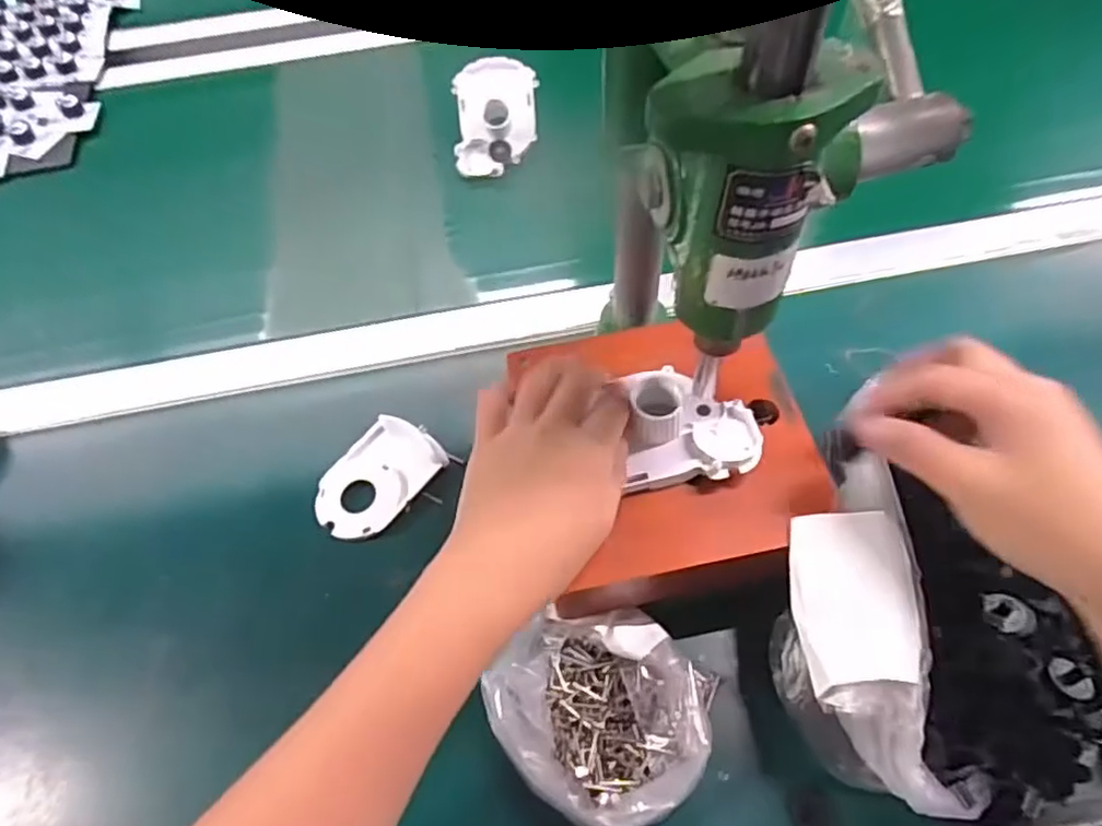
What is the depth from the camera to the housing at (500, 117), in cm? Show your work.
Edge pixels: (496, 56), (496, 177)
Real span across the line of sight: about 10.7 cm
Span in the image = 177 - 56 = 121 px
Focal length: about 690 px
Distance from the camera = focal length * real span / span in the image = 690 * 10.7 / 121 = 61.0 cm
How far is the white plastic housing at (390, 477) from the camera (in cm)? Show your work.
Edge pixels: (423, 428), (326, 529)
Real span across the line of sight: about 8.9 cm
Span in the image = sqrt((423 - 326)^2 + (529 - 428)^2) = 140 px
Distance from the camera = focal length * real span / span in the image = 690 * 8.9 / 140 = 43.9 cm
